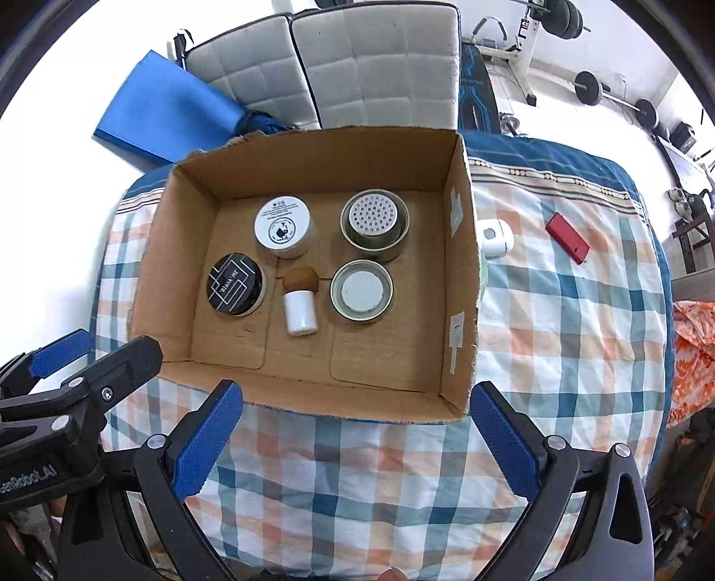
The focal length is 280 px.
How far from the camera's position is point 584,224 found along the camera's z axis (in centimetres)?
26.2

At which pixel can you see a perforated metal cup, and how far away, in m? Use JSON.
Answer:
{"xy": [374, 220], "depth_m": 0.253}

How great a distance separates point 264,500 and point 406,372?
0.248m

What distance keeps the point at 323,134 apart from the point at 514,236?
9.57 inches

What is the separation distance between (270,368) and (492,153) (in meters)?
0.396

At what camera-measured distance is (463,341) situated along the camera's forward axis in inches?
7.99

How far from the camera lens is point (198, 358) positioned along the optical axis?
319 mm

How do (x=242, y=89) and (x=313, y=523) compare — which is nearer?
(x=313, y=523)

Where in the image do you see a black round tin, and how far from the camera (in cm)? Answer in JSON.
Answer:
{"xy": [233, 289], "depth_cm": 29.4}

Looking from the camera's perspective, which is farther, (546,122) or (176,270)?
(546,122)

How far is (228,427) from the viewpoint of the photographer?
0.307 ft

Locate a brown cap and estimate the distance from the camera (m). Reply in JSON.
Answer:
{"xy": [301, 279], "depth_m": 0.297}

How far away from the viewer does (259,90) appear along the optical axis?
2.059 ft

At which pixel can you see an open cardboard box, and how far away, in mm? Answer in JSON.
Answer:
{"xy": [313, 405], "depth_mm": 204}

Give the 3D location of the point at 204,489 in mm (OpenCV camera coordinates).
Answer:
(-217, 269, 289)

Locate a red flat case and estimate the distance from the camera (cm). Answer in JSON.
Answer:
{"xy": [566, 244], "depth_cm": 26.5}

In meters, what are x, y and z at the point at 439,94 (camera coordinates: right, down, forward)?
(0.218, -0.539, 0.534)

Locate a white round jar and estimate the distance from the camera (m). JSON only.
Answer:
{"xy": [283, 226], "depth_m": 0.291}

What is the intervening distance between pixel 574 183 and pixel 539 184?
0.201 ft

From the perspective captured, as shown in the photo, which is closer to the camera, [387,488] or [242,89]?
[387,488]

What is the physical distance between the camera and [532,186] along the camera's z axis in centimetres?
28.4

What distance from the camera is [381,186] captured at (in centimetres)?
31.3

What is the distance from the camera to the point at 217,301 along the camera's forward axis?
0.295 metres
